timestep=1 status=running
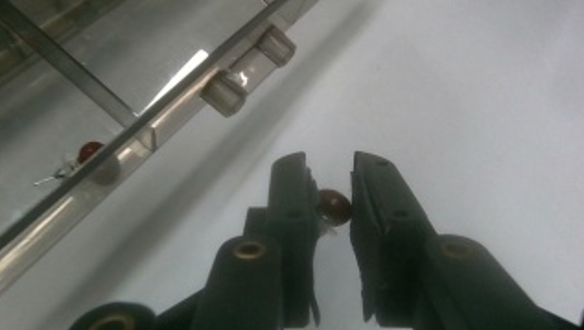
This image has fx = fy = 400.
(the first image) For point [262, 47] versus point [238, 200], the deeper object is point [238, 200].
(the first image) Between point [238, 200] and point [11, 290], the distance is 7.9 centimeters.
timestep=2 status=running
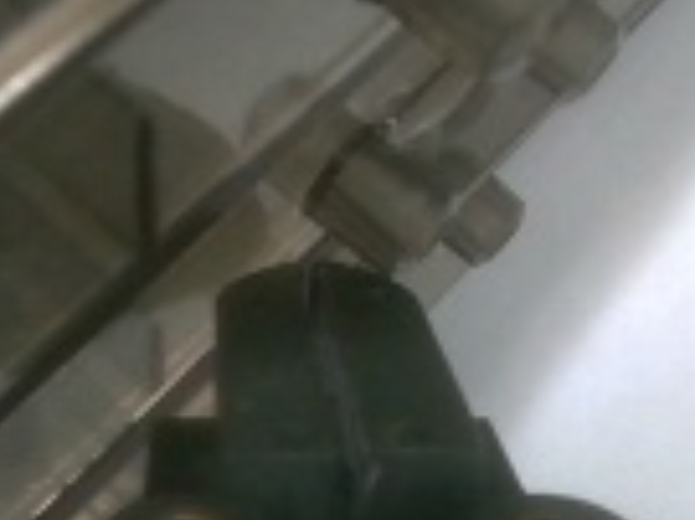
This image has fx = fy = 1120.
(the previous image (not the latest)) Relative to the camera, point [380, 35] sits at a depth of 20.4 centimeters.
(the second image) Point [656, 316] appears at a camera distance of 16.0 centimeters.
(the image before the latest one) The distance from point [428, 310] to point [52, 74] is 15.5 centimeters.
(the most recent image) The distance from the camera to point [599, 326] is 15.8 centimeters.
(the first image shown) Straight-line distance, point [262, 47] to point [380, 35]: 10.1 centimeters.
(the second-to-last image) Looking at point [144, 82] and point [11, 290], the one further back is point [144, 82].
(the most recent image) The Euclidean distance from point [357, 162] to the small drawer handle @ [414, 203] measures 0.6 centimeters.
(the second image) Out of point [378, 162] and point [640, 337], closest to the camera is point [378, 162].
